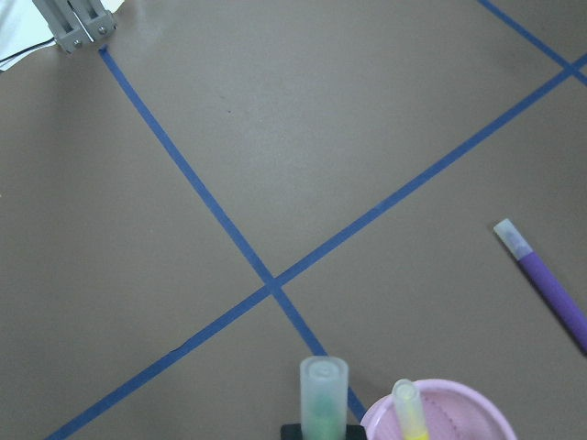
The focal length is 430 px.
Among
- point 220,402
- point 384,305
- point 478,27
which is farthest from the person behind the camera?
point 478,27

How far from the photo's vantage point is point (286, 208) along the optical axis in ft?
1.37

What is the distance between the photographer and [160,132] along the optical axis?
0.46m

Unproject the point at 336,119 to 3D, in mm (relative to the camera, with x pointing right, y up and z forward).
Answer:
(45, 109, 453)

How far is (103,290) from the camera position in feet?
1.29

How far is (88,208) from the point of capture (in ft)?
1.41

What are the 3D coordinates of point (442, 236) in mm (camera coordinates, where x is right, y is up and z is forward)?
(139, -14, 397)

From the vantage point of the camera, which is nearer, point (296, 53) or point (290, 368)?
point (290, 368)

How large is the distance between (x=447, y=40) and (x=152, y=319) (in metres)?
0.43

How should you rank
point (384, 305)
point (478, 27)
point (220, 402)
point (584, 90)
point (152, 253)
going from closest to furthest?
point (220, 402), point (384, 305), point (152, 253), point (584, 90), point (478, 27)

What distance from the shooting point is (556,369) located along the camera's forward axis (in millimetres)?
347

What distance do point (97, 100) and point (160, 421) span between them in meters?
0.35

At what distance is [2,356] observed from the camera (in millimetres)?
376

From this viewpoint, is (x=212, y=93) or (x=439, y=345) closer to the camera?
(x=439, y=345)

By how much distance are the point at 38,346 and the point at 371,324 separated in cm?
29.6

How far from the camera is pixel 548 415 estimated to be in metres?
0.34

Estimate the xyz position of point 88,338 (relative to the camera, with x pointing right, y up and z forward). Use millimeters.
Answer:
(-182, -104, 378)

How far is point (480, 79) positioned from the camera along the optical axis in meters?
0.46

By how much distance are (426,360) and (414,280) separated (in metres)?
0.07

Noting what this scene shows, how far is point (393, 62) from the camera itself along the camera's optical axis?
47.8cm

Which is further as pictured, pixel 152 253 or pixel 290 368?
pixel 152 253

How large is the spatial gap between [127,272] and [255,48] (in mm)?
291

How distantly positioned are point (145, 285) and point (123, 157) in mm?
145
